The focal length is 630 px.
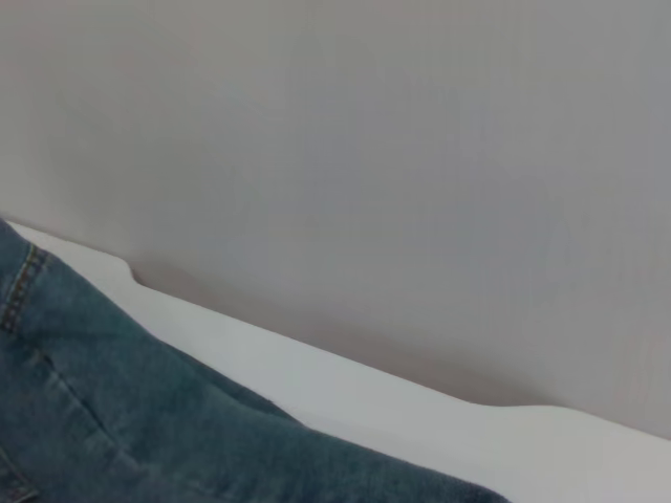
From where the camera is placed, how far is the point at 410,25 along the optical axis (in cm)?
32.3

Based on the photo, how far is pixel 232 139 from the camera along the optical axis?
0.431m

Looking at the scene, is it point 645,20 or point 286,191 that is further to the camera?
point 286,191

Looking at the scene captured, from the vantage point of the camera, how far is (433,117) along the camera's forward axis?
0.337 meters

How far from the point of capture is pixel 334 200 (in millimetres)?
401

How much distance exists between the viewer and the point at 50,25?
0.488 metres

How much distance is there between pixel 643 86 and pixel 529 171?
0.211ft

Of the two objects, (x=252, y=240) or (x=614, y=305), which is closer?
(x=614, y=305)

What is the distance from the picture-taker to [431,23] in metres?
0.316

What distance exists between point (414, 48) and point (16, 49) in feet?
1.220

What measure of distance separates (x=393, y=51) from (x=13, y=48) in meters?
0.364

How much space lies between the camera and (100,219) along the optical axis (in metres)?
0.571

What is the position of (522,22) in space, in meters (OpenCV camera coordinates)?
(0.082, -0.105, 0.292)

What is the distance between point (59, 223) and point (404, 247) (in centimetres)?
38.5

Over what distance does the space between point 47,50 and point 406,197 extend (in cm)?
32.7

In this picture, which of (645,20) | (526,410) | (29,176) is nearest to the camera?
(645,20)

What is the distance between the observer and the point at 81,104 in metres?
0.511

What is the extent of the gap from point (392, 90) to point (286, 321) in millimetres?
207

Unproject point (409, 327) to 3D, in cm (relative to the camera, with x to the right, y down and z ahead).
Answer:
(4.3, 4.8, 41.1)

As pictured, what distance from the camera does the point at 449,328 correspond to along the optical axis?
1.289 ft

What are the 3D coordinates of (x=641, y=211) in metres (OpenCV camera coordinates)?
(0.139, -0.020, 0.299)

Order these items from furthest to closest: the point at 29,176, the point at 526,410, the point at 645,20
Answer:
the point at 29,176 > the point at 526,410 > the point at 645,20
